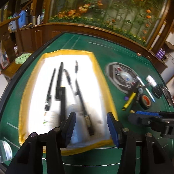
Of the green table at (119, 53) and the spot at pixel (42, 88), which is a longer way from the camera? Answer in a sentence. Comparing how far the green table at (119, 53) and the spot at pixel (42, 88) are from the camera, the farther is the green table at (119, 53).
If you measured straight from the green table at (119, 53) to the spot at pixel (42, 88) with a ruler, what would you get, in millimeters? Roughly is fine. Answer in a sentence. Between the green table at (119, 53) and the spot at pixel (42, 88), the distance is 466 mm.
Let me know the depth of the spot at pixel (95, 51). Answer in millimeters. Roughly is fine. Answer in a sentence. The spot at pixel (95, 51) is at a depth of 396 mm.
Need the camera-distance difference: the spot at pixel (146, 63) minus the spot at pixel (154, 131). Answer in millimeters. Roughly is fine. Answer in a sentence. How much farther the spot at pixel (146, 63) is than the spot at pixel (154, 131) from the camera: 346 mm.
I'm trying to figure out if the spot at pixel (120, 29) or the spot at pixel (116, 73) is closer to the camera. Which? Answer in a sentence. Of the spot at pixel (120, 29) and the spot at pixel (116, 73), the one in front from the camera's view is the spot at pixel (116, 73).
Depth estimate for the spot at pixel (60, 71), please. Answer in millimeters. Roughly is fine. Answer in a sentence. Measured from the camera, the spot at pixel (60, 71) is 242 mm away.
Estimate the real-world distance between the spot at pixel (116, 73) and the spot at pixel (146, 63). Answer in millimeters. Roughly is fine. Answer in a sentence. The segment joining the spot at pixel (116, 73) and the spot at pixel (146, 63) has a length of 458 mm.
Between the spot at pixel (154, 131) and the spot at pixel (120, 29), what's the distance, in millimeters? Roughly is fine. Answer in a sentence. The Euclidean distance from the spot at pixel (154, 131) to the spot at pixel (120, 29) measures 1376 mm.
